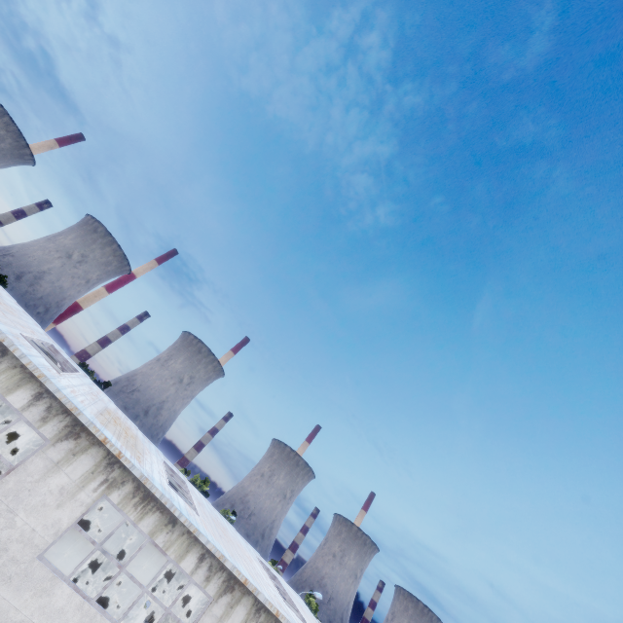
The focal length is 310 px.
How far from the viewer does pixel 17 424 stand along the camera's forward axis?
21.2 m

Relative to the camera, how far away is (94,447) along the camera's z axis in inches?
413

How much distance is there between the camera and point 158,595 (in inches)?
908

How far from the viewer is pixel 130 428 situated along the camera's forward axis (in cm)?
1582

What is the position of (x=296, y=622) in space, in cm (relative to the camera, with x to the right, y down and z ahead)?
(-63, 1304, 1306)

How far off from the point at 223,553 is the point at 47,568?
5.32 m

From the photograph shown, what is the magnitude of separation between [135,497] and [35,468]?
3.13m

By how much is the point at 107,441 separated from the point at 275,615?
921cm

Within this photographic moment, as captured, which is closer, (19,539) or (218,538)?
(19,539)

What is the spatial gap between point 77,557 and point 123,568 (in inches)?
667

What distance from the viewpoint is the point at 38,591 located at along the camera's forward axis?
29.7 feet

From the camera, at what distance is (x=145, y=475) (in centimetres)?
1080

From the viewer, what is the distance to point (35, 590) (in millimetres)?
9023

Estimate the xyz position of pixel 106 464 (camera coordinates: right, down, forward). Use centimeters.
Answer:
(-694, 519, 1055)

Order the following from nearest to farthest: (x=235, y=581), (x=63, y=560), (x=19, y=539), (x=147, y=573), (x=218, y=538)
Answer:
1. (x=19, y=539)
2. (x=235, y=581)
3. (x=218, y=538)
4. (x=63, y=560)
5. (x=147, y=573)

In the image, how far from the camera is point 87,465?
1027 centimetres

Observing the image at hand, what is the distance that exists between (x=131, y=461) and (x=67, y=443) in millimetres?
2051

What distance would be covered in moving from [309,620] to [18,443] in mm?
21563

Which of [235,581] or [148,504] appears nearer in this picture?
[148,504]

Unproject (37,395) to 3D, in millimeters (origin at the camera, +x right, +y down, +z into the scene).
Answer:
(-8811, 2707, 10016)

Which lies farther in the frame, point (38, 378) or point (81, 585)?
point (81, 585)

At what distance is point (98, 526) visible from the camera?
2219cm

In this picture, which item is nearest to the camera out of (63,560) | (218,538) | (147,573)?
(218,538)
